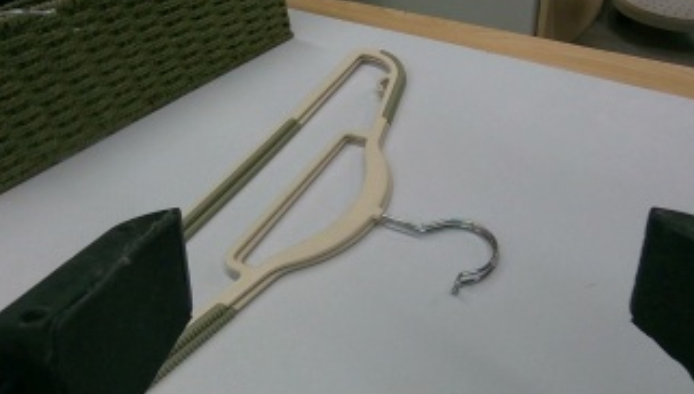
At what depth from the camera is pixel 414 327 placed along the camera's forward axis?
249 millimetres

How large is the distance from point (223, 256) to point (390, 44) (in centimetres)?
31.5

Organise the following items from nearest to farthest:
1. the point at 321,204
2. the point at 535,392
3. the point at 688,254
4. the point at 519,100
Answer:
1. the point at 688,254
2. the point at 535,392
3. the point at 321,204
4. the point at 519,100

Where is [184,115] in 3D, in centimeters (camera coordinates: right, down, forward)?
(-15.4, -7.7, 45.3)

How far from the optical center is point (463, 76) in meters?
0.436

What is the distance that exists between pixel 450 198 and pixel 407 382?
134 mm

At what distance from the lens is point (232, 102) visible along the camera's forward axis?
18.08 inches

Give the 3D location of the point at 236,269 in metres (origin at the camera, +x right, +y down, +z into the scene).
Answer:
(-0.067, 0.044, 0.288)

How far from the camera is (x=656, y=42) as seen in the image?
1.623 m

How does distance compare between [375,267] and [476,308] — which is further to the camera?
[375,267]

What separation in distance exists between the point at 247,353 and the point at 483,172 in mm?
199

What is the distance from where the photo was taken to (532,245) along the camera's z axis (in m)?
0.278

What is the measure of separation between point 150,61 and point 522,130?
0.340 m

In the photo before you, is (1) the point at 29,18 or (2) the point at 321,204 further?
(1) the point at 29,18

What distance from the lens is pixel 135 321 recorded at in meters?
0.074

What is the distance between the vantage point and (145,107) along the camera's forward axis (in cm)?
45.8

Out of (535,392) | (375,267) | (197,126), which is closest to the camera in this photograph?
(535,392)

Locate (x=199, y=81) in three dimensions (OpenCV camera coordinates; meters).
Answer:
(-0.151, -0.120, 0.490)

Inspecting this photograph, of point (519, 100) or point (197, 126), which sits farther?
point (197, 126)

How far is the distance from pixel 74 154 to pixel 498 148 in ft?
1.199

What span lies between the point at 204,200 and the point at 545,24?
4.707 ft

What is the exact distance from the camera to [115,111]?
17.27 inches

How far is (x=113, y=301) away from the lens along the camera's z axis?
2.72 inches
